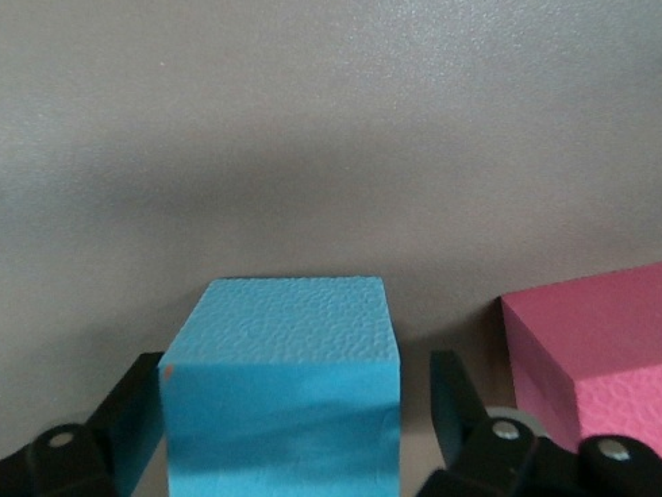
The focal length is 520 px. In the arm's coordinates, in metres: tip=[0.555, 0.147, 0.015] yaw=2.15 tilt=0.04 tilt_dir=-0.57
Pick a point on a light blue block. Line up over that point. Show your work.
Light blue block: pixel (280, 382)
Spot straight below the gripper: (299, 365)
Gap right in the image ≈ -0.001 m
Gap up in the image ≈ 0.015 m (measured parallel to the ground, though from here the point appears below the landing spot)
Image right, in the arm's axes = (cos(yaw), sin(yaw)) = (cos(2.15), sin(2.15)) = (-0.547, 0.837)
Image up, in the arm's axes = (-sin(yaw), cos(yaw)) = (-0.837, -0.547)
Move = gap right × image right + gap up × image up = -0.001 × (-0.547, 0.837) + 0.015 × (-0.837, -0.547) = (-0.012, -0.009) m
Target = tip + move = (0.555, 0.147) + (-0.012, -0.009) = (0.543, 0.138) m
Length of the move = √((-0.012)² + (-0.009)²) = 0.015 m
Already lined up (within 0.02 m)? 0.015 < 0.02, so yes
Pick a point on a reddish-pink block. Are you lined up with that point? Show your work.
Reddish-pink block: pixel (649, 368)
Spot straight below the gripper: (299, 365)
Gap right in the image ≈ 0.087 m
Gap up in the image ≈ 0.018 m
Image right, in the arm's axes = (cos(yaw), sin(yaw)) = (cos(2.15), sin(2.15)) = (-0.547, 0.837)
Image up, in the arm's axes = (-sin(yaw), cos(yaw)) = (-0.837, -0.547)
Move = gap right × image right + gap up × image up = 0.087 × (-0.547, 0.837) + 0.018 × (-0.837, -0.547) = (-0.063, 0.063) m
Target = tip + move = (0.555, 0.147) + (-0.063, 0.063) = (0.492, 0.210) m
Length of the move = √((-0.063)² + 0.063²) = 0.089 m
Lined up (within 0.02 m)? 0.089 ≥ 0.02, so no
